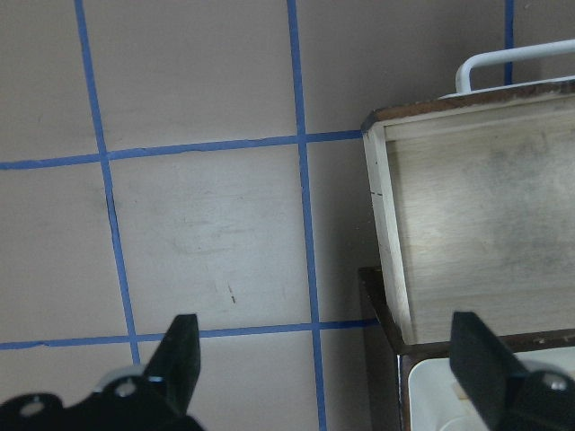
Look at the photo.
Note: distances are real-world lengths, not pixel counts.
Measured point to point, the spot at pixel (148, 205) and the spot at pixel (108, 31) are 8 inches apart.
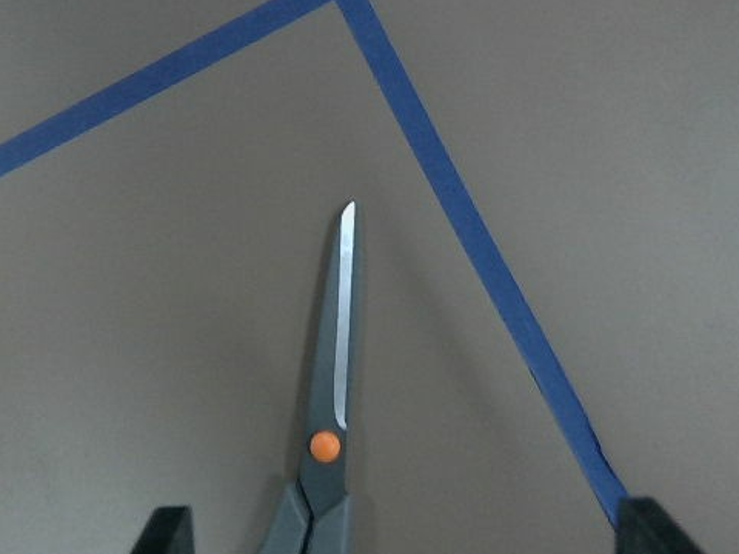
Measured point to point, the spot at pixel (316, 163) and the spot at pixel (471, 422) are 4 inches apart.
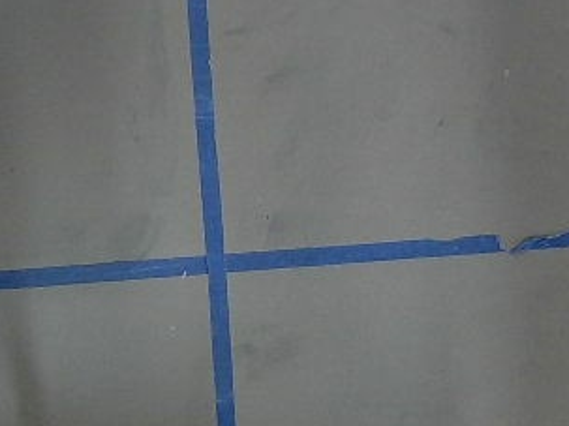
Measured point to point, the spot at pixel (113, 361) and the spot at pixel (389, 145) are 7 inches apart.
